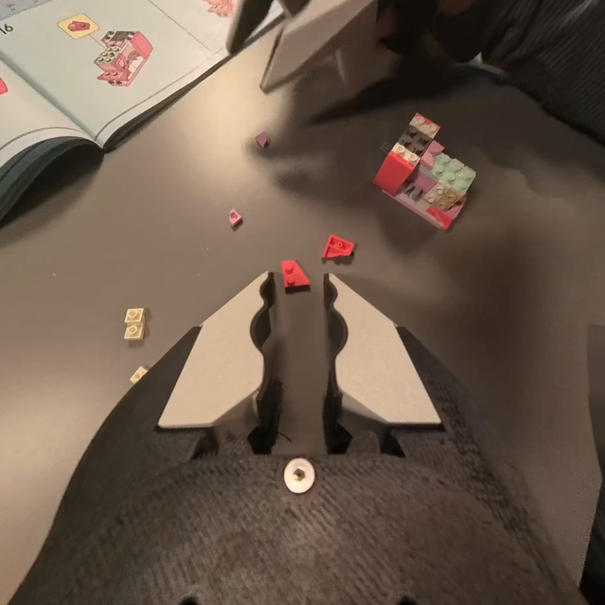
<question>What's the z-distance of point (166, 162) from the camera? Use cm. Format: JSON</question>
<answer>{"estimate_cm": 16.0}</answer>
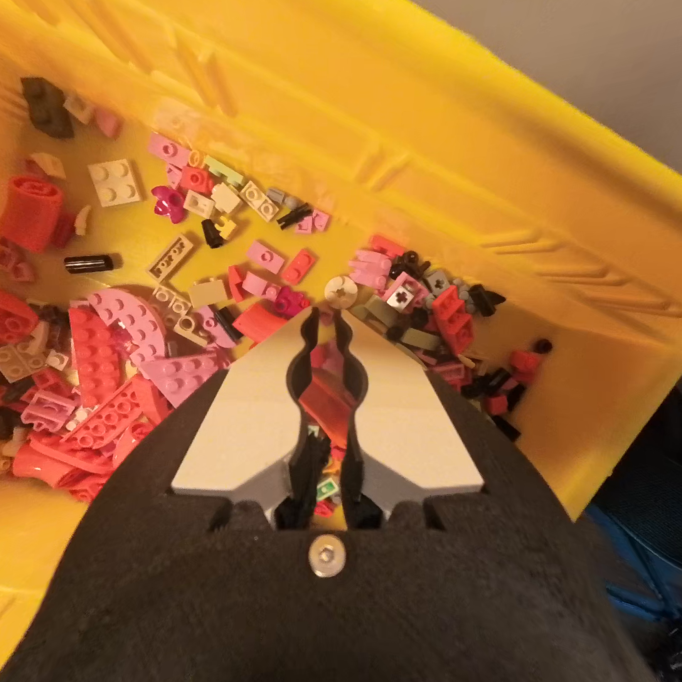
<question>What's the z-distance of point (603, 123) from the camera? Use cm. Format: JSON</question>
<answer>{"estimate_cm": 15.1}</answer>
